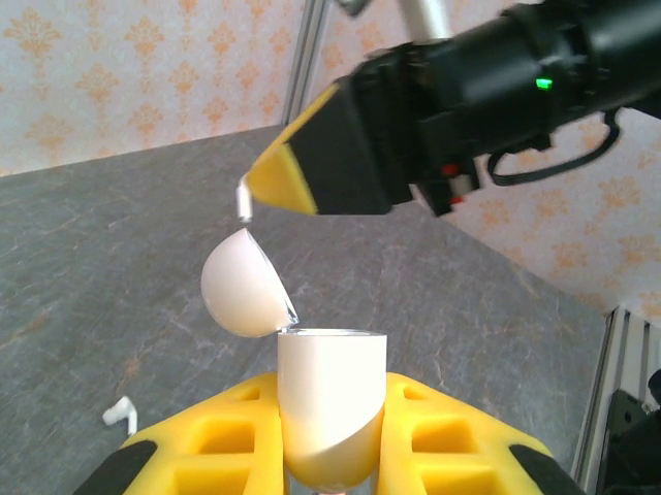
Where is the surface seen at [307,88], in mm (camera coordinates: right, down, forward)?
(-39, -345, 871)

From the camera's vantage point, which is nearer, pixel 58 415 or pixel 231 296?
pixel 231 296

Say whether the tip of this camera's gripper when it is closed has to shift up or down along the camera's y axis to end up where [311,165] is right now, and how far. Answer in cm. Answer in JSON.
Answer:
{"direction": "up", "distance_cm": 7.1}

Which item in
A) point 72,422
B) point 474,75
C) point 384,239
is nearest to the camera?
point 474,75

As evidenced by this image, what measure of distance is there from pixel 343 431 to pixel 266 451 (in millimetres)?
13

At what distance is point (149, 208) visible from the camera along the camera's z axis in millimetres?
536

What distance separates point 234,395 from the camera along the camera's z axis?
0.268 feet

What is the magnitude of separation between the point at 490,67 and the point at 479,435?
0.14 metres

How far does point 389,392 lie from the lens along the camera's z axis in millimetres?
82

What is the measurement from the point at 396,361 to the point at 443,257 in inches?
9.60

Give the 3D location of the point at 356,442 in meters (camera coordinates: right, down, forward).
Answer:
(0.006, 0.034, 0.071)

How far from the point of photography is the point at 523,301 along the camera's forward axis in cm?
59.7

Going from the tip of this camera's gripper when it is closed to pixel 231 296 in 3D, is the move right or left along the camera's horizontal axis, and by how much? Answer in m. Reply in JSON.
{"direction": "left", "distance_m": 0.018}

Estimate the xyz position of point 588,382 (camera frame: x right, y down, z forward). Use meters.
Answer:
(0.326, 0.166, 0.500)

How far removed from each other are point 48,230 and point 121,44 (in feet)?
0.94

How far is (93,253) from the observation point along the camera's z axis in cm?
45.1

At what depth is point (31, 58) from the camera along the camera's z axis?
1.611 ft

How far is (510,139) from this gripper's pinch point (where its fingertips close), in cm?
14.4

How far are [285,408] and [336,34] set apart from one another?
0.85 meters

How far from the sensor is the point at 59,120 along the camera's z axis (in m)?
0.55

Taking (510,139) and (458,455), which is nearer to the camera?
(458,455)

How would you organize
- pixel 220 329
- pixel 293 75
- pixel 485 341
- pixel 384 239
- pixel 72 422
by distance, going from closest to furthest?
pixel 72 422 < pixel 220 329 < pixel 485 341 < pixel 384 239 < pixel 293 75

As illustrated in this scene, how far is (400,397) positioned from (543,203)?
27.41 inches

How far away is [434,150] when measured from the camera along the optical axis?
0.15 meters

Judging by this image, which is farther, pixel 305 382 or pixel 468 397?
pixel 468 397

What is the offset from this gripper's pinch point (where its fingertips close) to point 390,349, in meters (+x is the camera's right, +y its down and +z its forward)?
(0.072, 0.078, 0.362)

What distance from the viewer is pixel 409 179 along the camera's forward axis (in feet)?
0.59
